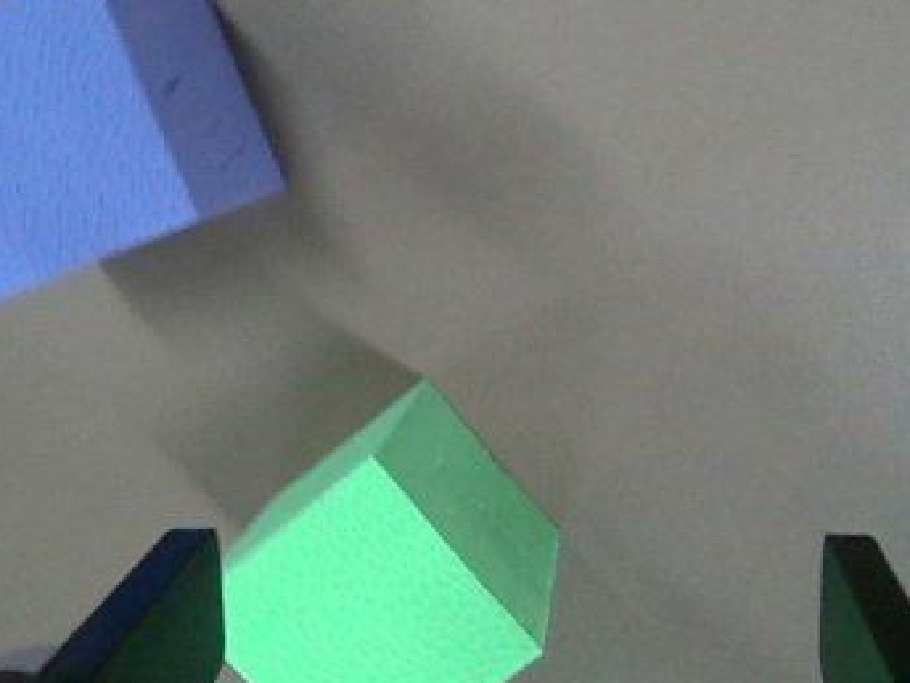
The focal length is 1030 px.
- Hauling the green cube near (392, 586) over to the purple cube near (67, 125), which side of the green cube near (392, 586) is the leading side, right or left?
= left
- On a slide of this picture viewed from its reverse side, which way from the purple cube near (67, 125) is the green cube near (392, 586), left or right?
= left
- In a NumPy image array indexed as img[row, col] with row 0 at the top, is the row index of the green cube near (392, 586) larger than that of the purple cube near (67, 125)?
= yes
